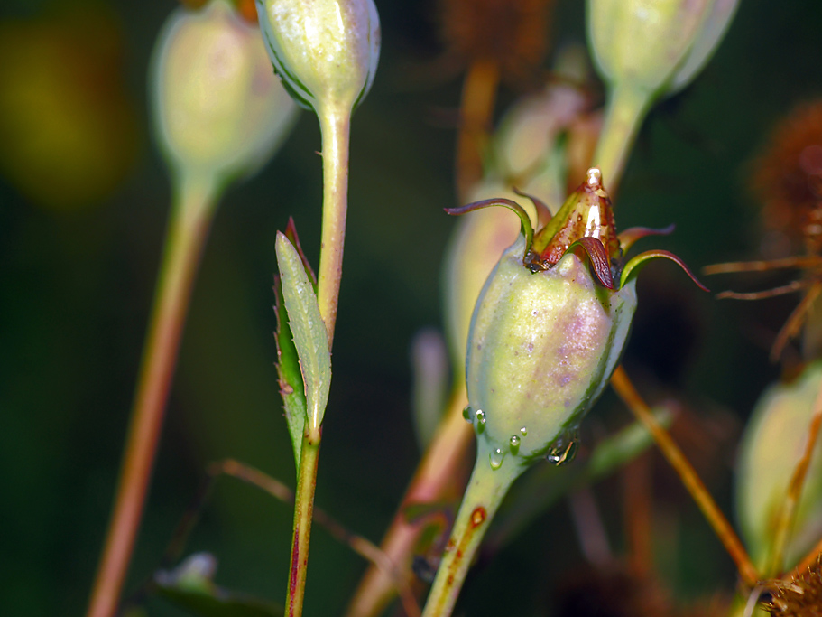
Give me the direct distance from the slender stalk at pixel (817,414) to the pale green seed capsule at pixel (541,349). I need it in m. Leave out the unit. 0.025
